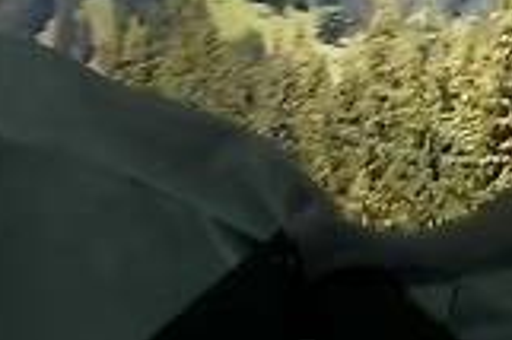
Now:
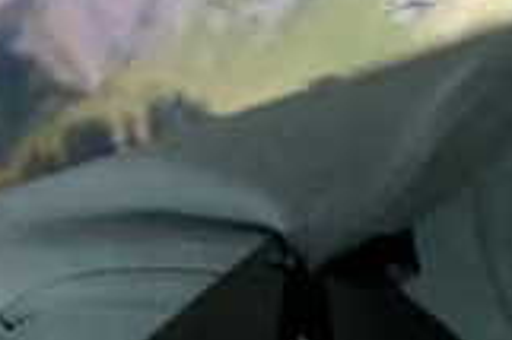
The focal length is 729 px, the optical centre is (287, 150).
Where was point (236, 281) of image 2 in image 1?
on the gripper
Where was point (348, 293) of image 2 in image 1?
on the gripper
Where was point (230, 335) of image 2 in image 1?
on the gripper
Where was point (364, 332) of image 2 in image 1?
on the gripper
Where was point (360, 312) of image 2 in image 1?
on the gripper
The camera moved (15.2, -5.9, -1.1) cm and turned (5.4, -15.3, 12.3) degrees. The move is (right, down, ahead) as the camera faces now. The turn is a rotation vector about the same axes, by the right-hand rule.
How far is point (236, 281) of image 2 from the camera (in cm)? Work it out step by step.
In image 1: it moves with the camera, so can't triangulate
Depth by eye: about 15.9 cm
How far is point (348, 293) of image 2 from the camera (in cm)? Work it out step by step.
In image 1: it moves with the camera, so can't triangulate
Depth by eye: about 15.5 cm
